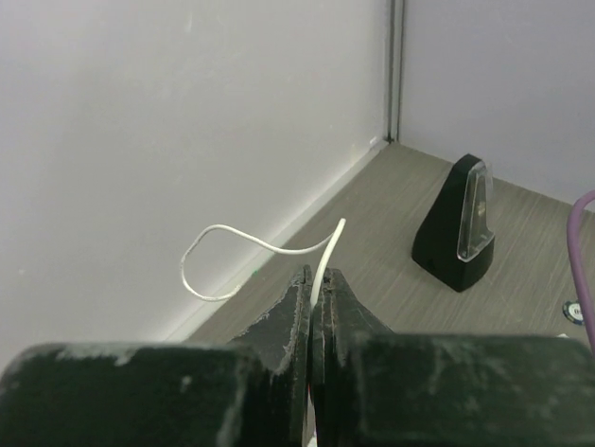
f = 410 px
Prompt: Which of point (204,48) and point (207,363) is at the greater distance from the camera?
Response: point (204,48)

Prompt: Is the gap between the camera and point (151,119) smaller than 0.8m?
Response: yes

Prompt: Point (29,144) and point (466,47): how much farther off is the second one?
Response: 0.308m

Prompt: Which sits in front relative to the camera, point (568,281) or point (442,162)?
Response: point (568,281)

